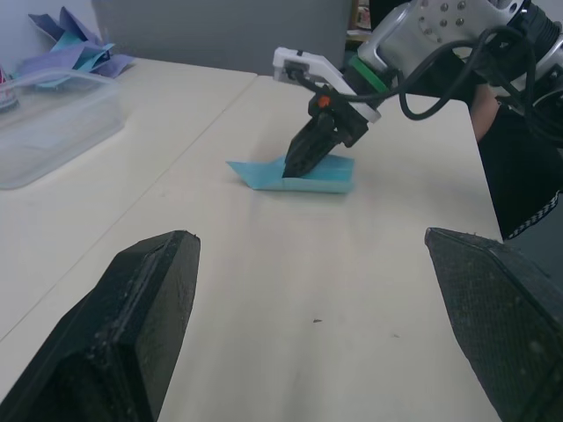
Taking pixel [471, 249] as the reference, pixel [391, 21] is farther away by 217 millimetres.
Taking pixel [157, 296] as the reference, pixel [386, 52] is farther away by 242 millimetres.
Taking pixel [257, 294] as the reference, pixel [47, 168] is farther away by 137 millimetres.
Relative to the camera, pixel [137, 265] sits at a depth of 69 millimetres.
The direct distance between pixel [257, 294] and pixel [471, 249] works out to 230 millimetres.
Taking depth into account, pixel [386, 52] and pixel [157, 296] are 311 millimetres apart.
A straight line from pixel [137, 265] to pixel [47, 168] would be 451 millimetres long.
